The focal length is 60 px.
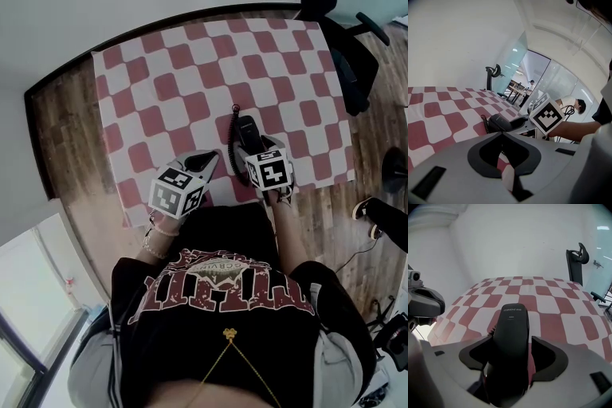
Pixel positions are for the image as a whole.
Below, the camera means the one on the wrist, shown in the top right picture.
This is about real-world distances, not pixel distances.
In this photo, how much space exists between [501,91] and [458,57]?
1594 mm

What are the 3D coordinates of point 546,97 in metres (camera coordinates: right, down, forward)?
(0.089, -0.010, 0.137)

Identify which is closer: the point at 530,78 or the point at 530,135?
the point at 530,135

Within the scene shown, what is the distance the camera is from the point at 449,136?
4.07 inches

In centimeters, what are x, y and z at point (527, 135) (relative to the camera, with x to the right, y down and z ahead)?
(5.2, 9.4, 15.5)

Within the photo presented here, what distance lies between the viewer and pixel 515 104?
3.306m

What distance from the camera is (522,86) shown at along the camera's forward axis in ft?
9.047

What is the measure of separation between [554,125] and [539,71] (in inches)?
94.59

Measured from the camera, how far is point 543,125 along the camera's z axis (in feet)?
0.423

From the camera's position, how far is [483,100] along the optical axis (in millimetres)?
390

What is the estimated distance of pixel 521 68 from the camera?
240.6 centimetres

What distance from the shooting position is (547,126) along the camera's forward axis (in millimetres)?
126

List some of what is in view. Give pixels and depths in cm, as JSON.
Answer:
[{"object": "phone", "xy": [500, 123], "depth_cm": 20.3}]

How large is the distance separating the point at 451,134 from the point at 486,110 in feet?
0.692

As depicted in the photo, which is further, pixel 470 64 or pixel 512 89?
pixel 512 89

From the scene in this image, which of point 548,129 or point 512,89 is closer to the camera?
point 548,129

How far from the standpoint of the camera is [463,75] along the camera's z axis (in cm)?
73.1

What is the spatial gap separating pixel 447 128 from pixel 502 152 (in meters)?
0.193
